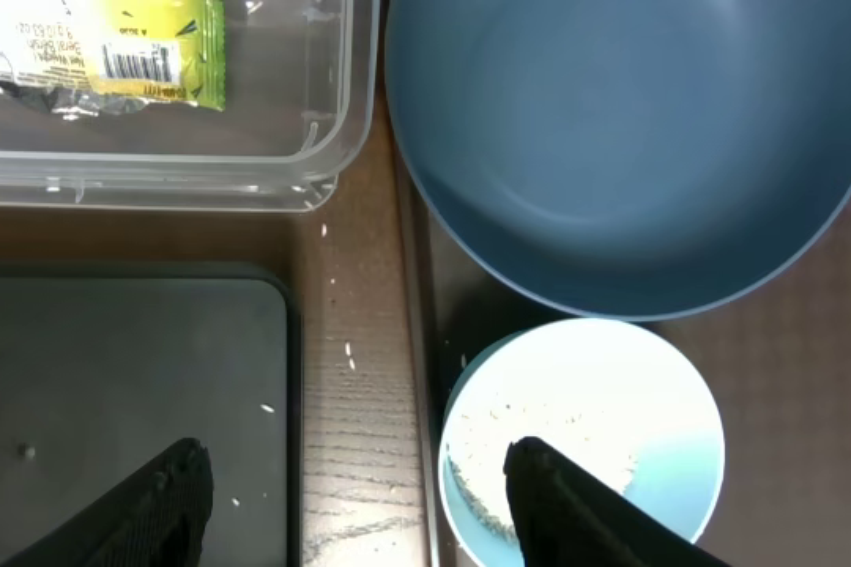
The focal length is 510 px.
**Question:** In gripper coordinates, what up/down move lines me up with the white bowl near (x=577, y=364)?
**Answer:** Move 6.7 cm down.

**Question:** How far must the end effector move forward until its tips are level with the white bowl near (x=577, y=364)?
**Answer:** Around 12.8 cm forward.

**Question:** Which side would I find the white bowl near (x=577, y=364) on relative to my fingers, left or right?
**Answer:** From what I can see, right.

